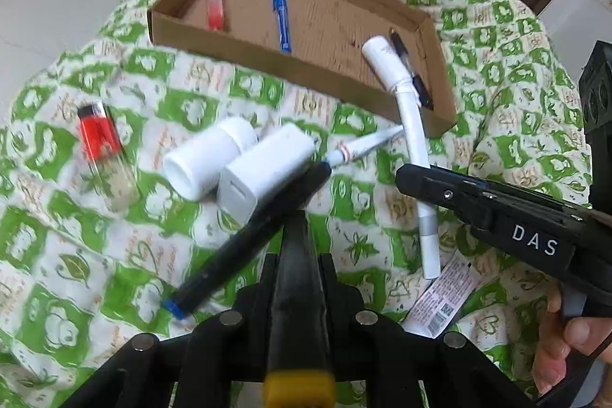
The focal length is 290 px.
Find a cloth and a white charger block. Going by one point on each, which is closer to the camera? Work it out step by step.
Cloth: at (59, 278), depth ≈ 11.5 cm
White charger block: at (255, 174), depth ≈ 15.5 cm
Compare the depths: 11.5 < 15.5
Answer: cloth
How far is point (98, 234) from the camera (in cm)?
13.2
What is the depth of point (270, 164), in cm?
16.2
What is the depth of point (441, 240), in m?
0.222
